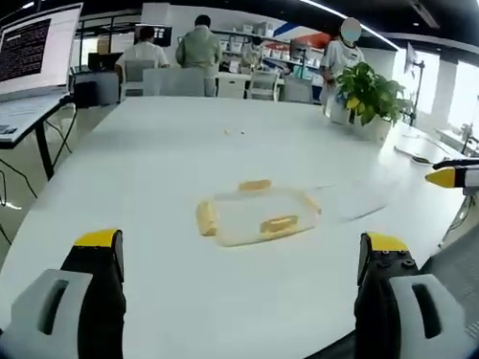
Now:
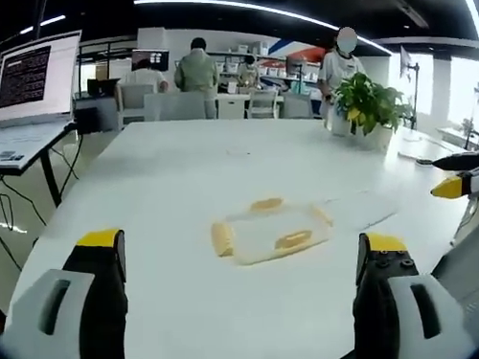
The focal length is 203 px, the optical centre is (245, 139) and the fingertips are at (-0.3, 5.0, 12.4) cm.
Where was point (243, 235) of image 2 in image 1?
[228, 216]
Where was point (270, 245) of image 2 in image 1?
[255, 228]
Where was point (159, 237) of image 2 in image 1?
[145, 214]
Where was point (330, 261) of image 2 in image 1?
[317, 250]
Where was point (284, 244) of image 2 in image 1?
[269, 228]
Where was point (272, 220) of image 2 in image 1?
[259, 202]
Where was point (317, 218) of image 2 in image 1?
[305, 204]
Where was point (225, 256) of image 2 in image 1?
[208, 235]
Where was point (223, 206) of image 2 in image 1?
[212, 185]
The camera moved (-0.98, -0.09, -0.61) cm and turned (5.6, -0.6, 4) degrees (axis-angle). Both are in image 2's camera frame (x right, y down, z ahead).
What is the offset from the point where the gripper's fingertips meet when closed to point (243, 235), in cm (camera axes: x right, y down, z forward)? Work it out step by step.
In image 1: (228, 216)
Lens distortion: small
Without the rotation = (228, 216) rotated by (-5.6, 0.6, -4) degrees = (236, 241)
Shift in x = 236 - 243 = -7 px, too small to triangulate
Estimated depth: about 29.3 cm
Right of the camera: about -0.3 cm
Down from the camera: about 15.0 cm
Offset = (right, down, depth) - fingertips = (-0.3, 15.0, 29.3) - (-0.3, 5.0, 12.4) = (0.0, 10.0, 16.9) cm
Between the fingers? no
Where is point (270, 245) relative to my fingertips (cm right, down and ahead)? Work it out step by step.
In image 1: (255, 228)
Lens distortion: too large to triangulate
Estimated depth: about 27.2 cm
Right of the camera: about 3.8 cm
Down from the camera: about 15.8 cm
Offset = (right, down, depth) - fingertips = (3.8, 15.8, 27.2) - (-0.3, 5.0, 12.4) = (4.1, 10.8, 14.8) cm
Between the fingers? no
